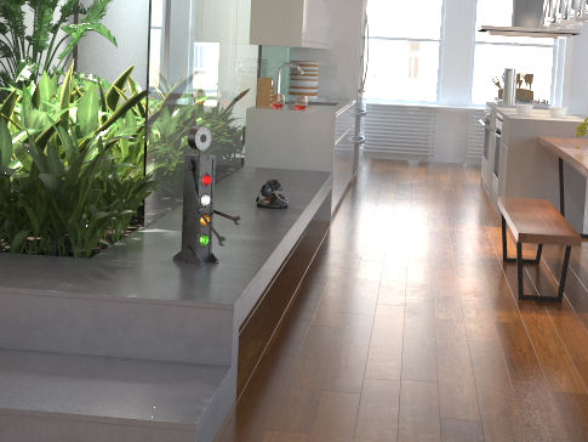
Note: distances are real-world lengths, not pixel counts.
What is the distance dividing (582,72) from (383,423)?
963 centimetres

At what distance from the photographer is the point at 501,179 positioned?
848 centimetres

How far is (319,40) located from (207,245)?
5.09 metres

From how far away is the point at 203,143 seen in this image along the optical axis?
14.4 feet

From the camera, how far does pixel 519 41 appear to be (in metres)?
12.8

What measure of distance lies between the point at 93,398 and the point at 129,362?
0.40m

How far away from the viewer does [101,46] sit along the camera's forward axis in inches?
344

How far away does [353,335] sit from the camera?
4853mm

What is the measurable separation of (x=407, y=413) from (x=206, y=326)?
0.78 metres

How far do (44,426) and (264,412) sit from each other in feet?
2.75

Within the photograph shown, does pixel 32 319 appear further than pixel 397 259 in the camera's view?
No

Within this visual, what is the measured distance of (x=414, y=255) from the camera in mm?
6841

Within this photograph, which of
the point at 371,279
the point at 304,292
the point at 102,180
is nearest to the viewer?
the point at 102,180

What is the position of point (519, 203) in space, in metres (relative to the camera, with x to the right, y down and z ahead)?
(1.39, -0.11, 6.62)

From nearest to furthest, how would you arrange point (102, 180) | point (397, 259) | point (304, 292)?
point (102, 180), point (304, 292), point (397, 259)

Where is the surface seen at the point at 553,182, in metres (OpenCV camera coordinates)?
(1.94, -0.29, 8.04)

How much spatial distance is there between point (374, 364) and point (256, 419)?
2.77 feet

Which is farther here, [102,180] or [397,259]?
[397,259]

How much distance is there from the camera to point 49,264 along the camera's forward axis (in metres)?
4.27

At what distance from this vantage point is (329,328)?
4.96 m

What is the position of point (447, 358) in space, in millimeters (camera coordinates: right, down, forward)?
(647, 575, 4556)

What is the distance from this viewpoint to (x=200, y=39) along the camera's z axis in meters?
6.22
